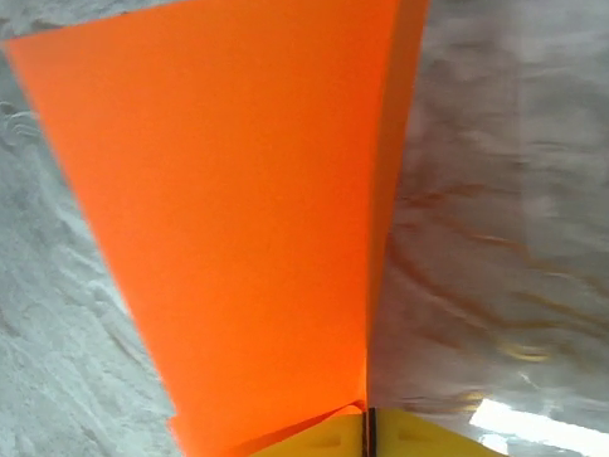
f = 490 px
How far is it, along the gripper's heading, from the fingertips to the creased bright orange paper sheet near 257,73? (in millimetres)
Looks like 76 mm.

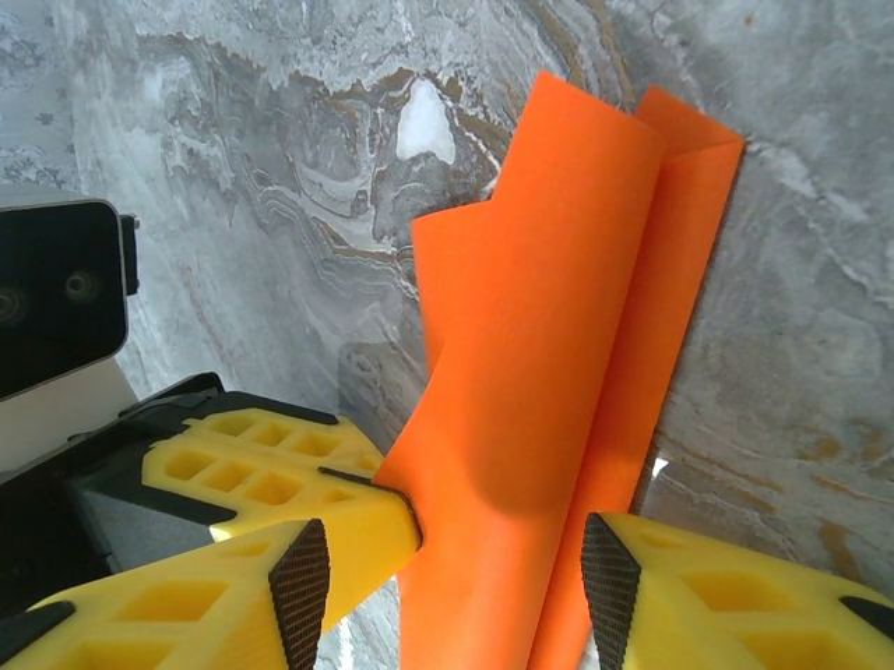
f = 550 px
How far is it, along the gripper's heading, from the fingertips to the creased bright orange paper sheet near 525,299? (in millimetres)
Looks like 11 mm.

